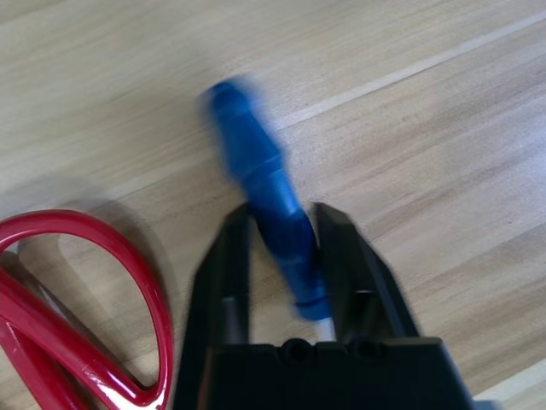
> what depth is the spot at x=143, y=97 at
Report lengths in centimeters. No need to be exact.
13 cm.
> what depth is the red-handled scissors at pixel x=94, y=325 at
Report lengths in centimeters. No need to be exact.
15 cm.
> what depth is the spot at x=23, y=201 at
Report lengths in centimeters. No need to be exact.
14 cm.
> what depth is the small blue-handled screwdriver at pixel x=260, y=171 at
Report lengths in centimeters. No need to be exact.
12 cm.
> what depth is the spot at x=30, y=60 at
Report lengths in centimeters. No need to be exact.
13 cm.
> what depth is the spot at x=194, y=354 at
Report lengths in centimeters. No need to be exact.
8 cm.
